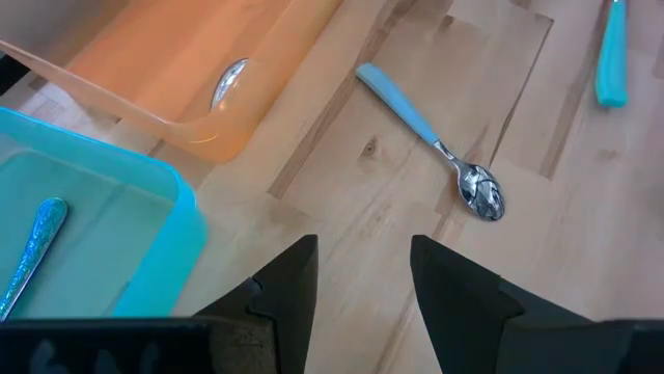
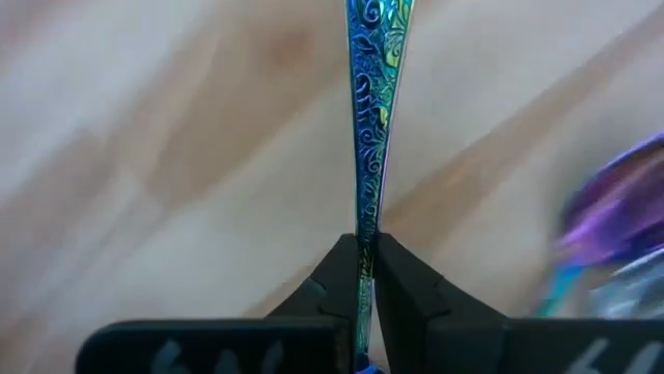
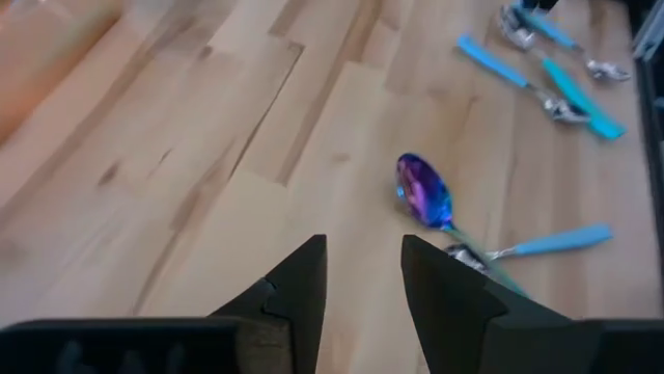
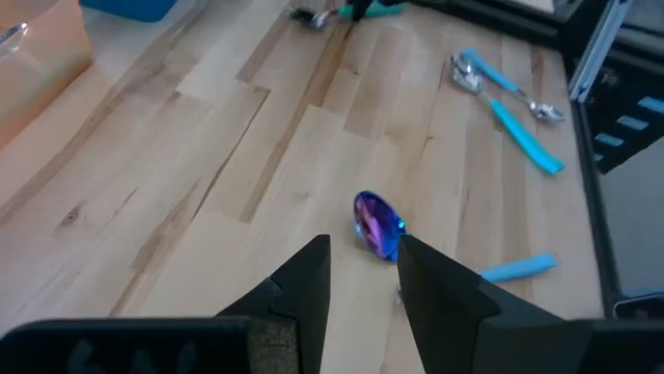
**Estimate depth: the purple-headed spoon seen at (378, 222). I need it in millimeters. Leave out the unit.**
276

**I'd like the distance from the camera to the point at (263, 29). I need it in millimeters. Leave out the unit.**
419

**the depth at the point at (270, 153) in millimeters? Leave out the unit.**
322

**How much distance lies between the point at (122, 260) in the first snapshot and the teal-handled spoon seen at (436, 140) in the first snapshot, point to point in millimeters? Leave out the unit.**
236

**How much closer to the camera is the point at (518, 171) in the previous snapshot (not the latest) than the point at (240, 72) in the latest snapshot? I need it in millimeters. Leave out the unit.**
65

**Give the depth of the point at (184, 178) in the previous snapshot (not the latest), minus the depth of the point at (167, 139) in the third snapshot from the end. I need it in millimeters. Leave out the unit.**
145

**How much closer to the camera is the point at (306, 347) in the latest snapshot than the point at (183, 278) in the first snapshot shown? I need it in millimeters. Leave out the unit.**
151

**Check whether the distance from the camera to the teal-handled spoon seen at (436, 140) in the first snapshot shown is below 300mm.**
yes

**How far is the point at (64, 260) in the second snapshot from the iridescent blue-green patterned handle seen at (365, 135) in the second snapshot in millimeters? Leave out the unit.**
131

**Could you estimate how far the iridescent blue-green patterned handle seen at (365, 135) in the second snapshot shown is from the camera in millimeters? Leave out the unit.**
85

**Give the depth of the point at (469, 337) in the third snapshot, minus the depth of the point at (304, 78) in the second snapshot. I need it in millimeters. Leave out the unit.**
-48

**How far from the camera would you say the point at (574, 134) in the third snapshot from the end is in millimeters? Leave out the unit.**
117

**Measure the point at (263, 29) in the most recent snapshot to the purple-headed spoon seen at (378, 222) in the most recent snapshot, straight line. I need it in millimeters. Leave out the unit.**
296

